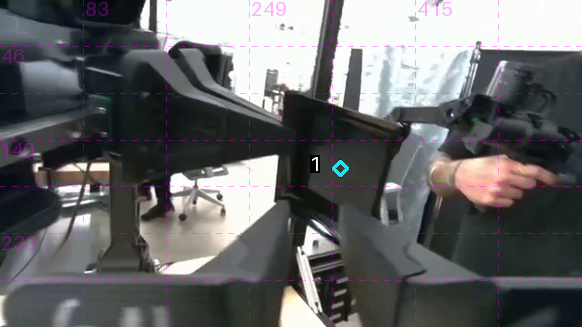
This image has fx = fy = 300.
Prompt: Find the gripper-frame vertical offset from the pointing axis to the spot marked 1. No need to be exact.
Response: 0.01 m up

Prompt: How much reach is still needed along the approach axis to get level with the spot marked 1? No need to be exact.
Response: 0.02 m

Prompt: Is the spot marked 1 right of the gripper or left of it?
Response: right

